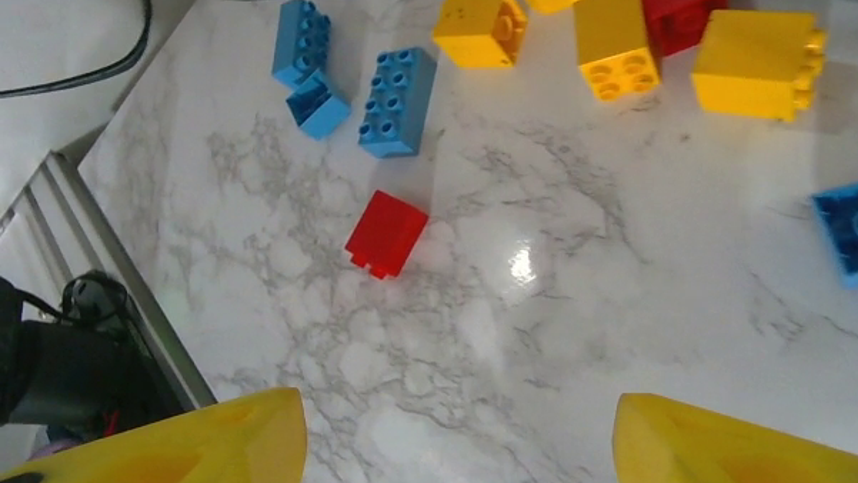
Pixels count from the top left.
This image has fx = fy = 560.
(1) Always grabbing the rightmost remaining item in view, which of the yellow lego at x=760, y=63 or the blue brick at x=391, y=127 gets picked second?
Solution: the blue brick
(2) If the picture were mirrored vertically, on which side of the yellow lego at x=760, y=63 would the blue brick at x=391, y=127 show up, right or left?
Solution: left
